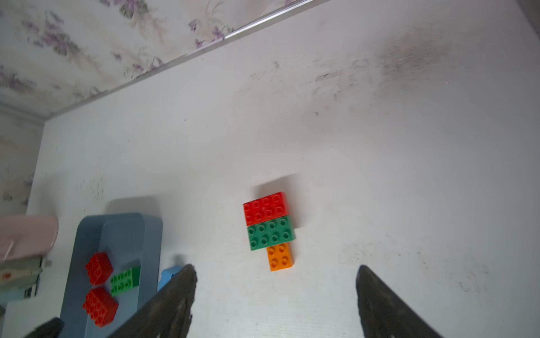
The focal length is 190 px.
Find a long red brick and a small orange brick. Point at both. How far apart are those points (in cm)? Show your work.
Long red brick: pixel (266, 208), depth ≈ 27.2 cm
Small orange brick: pixel (280, 256), depth ≈ 27.0 cm
Offset in the image plane ≈ 6.6 cm
Depth offset = 27.2 − 27.0 = 0.2 cm
Total distance = √(offset in the image plane² + depth offset²) = √(6.6² + 0.2²) = 6.6 cm
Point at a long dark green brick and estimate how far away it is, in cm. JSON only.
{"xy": [271, 232], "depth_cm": 26.2}
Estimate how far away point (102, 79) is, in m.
0.529
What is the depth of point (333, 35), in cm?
35.1
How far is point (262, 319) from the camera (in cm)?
27.8
